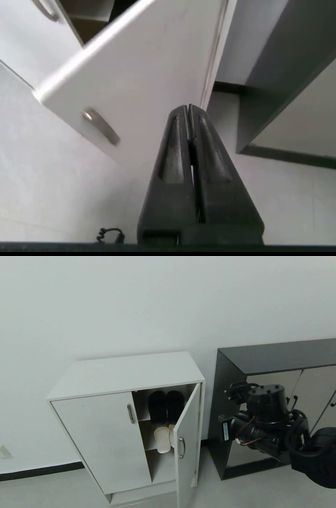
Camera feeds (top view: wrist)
1. Tell me the distance from the camera to pixel (x=114, y=166). Answer in m.
1.076
2. Is pixel (x=254, y=196) or is pixel (x=90, y=20) the farther one from the camera?
pixel (x=254, y=196)
3. What's the z-distance of pixel (x=108, y=13) from the camera, in m?
0.529
4. Let me know the depth of pixel (x=264, y=212). Answer in m.
0.996
5. the depth at pixel (x=216, y=120), in m?
1.166
6. How far is pixel (x=264, y=212) located from pixel (x=254, y=196), in m?
0.075
